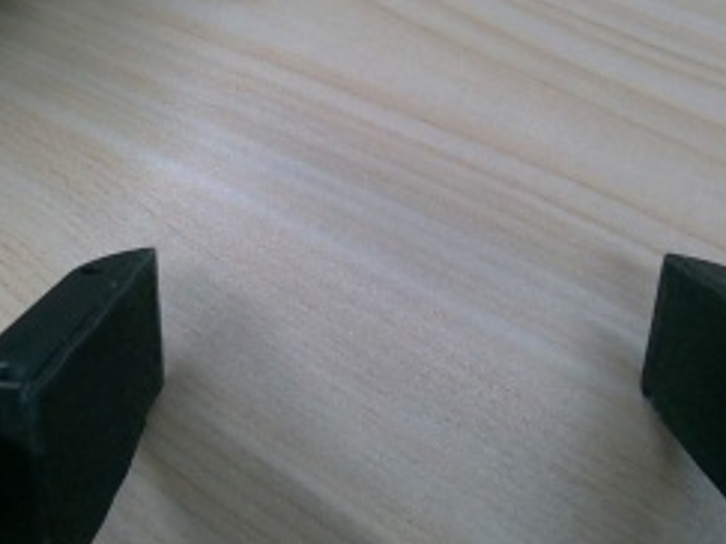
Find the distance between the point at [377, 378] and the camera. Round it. about 10 centimetres
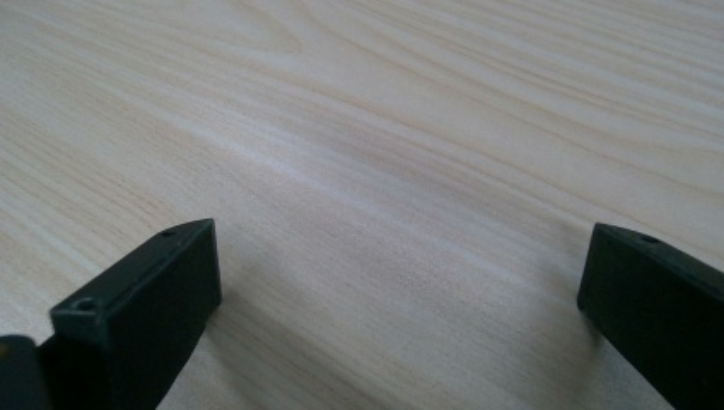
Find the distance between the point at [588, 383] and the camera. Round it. about 9 centimetres
